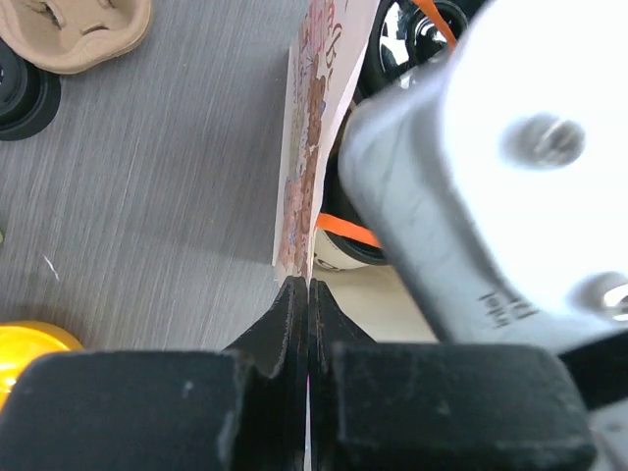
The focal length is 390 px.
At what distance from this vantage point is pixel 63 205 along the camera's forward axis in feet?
1.106

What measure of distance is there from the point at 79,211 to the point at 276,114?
198 millimetres

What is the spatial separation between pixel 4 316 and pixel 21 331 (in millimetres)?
71

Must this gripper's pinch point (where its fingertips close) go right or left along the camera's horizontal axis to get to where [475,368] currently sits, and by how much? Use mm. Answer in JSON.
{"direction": "right", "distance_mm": 17}

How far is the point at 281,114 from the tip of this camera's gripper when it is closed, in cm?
25.6

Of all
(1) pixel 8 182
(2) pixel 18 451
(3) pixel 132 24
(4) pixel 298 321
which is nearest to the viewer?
(2) pixel 18 451

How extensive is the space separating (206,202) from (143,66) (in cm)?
12.9

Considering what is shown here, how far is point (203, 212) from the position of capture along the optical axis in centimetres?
36.4

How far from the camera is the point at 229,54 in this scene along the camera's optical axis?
0.346 metres

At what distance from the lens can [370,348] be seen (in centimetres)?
3.5

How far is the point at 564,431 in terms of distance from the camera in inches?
1.19

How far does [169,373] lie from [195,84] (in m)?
0.358

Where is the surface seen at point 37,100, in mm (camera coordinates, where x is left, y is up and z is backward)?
(216, 107, -296)

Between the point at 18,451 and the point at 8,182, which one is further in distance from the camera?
the point at 8,182

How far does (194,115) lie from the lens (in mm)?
348

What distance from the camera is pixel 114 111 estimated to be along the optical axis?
33.3 cm

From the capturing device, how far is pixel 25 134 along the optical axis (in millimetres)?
313

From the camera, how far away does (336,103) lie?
0.383 ft

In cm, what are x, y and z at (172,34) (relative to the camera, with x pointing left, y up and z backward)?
(12.5, 17.7, -33.3)

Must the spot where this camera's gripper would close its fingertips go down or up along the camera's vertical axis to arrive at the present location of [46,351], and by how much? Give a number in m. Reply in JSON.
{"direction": "down", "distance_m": 0.078}

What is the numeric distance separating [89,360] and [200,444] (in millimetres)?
13

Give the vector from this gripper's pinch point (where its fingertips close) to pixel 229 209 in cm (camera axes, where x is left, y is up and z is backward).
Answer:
(7.9, 4.5, -22.0)

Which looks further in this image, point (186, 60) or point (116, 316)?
point (116, 316)

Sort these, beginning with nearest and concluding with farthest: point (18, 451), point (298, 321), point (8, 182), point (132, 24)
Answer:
point (18, 451), point (298, 321), point (132, 24), point (8, 182)

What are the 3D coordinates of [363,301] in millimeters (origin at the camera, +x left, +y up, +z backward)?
(-47, -62, -374)

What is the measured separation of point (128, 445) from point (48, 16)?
38.1 centimetres

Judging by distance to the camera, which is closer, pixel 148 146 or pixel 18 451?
pixel 18 451
